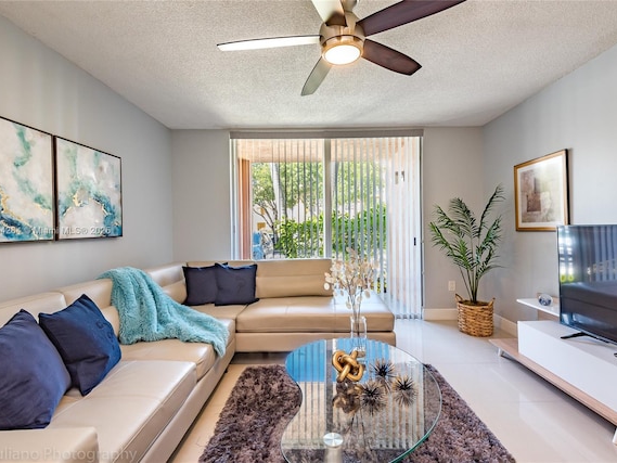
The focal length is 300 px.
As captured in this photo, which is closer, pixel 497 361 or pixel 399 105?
pixel 497 361

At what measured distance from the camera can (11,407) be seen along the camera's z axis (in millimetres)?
1150

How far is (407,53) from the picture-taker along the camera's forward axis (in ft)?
7.17

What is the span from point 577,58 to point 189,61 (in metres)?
2.96

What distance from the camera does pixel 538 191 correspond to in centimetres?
282

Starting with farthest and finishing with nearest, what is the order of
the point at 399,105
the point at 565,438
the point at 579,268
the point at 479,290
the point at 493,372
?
the point at 479,290
the point at 399,105
the point at 493,372
the point at 579,268
the point at 565,438

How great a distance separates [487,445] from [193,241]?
355 cm

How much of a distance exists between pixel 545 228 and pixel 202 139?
396 centimetres

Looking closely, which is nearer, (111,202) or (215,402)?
(215,402)

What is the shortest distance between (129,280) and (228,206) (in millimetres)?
1811

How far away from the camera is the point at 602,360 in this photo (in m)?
1.68

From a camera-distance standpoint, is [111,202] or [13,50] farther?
[111,202]

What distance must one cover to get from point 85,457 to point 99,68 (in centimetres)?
265

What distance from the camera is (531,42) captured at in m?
2.03

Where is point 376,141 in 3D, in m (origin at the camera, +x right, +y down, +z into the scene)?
(0.90, -1.18, 3.87)

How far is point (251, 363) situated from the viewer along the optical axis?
270cm

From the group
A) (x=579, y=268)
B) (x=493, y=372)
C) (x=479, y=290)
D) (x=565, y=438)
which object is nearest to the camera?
(x=565, y=438)

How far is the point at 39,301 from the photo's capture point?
5.39 ft

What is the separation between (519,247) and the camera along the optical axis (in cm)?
312

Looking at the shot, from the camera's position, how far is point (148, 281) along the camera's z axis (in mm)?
2380

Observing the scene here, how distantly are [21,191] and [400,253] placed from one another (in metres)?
3.60

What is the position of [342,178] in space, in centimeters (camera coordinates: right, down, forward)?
(44, -69, 386)

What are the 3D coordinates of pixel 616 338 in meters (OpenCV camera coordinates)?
(1.87, 0.65, 1.75)
